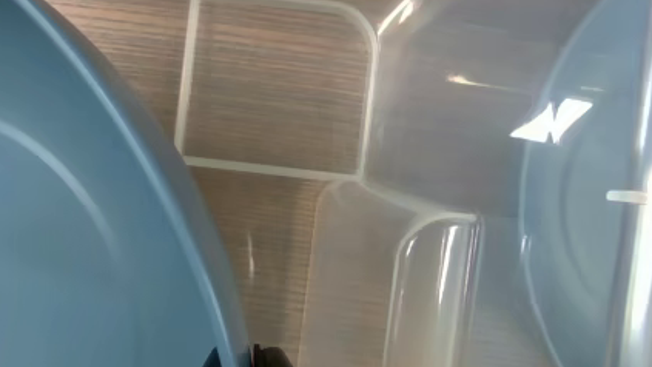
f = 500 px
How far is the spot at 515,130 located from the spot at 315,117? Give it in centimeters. approximately 8.0 centimetres
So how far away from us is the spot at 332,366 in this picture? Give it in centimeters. approximately 21.0 centimetres
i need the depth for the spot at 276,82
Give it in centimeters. approximately 20.5 centimetres
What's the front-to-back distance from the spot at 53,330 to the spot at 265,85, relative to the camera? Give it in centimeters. approximately 8.9 centimetres
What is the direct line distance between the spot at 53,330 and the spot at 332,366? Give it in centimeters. approximately 12.4 centimetres
